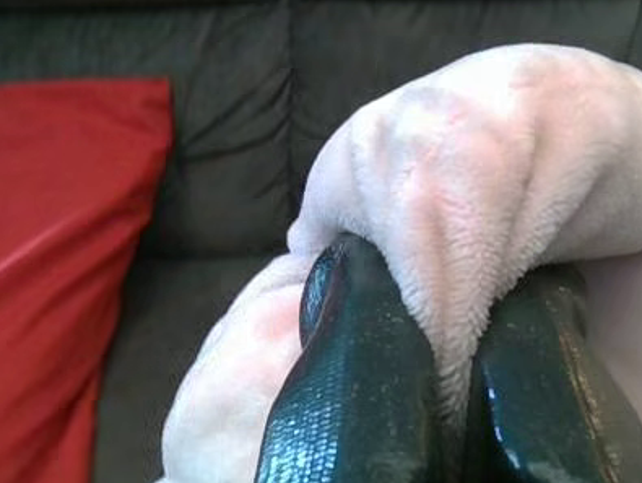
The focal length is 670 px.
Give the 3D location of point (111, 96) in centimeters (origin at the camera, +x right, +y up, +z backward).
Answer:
(-25.0, 17.5, -80.7)

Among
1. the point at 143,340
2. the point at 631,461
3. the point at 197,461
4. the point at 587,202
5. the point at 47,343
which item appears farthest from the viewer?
the point at 143,340

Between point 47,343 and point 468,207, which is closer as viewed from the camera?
point 468,207

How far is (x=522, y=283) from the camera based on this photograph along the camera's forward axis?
72 mm

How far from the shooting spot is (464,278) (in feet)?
0.22

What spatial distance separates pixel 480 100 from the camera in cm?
7.7

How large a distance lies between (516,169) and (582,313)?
0.70 inches

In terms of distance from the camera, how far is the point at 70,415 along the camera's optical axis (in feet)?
1.90

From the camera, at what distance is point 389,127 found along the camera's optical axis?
85 mm

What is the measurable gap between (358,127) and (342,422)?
4.5 cm

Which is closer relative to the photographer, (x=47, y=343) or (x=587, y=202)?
(x=587, y=202)

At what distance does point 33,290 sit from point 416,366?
613mm

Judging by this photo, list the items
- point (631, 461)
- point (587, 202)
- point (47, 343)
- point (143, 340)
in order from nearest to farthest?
point (631, 461), point (587, 202), point (47, 343), point (143, 340)

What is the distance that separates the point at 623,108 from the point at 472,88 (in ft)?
0.07

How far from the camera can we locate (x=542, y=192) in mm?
72

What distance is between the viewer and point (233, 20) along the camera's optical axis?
32.04 inches

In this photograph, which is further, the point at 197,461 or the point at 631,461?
the point at 197,461

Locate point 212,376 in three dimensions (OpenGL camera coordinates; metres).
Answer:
(-0.018, -0.022, -0.114)

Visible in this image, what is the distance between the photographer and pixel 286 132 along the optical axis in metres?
0.83

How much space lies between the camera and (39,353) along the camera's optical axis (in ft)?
1.88

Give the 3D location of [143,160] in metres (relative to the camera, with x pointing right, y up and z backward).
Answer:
(-0.200, 0.094, -0.766)
